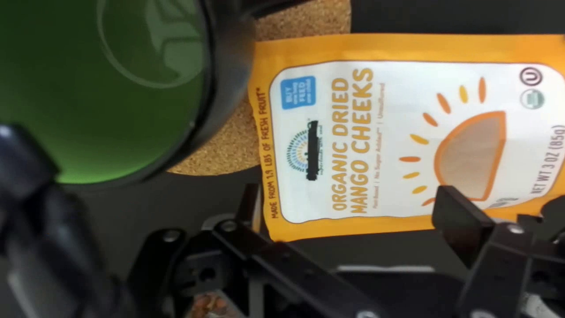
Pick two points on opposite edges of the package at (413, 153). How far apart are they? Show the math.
Physical size ≈ 13.3 cm
Endpoints: (404, 34), (420, 229)
Size in the image = sqrt((420 - 404)^2 + (229 - 34)^2) = 196 px
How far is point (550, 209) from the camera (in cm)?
26.0
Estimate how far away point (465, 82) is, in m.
0.183
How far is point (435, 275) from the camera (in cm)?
9.4
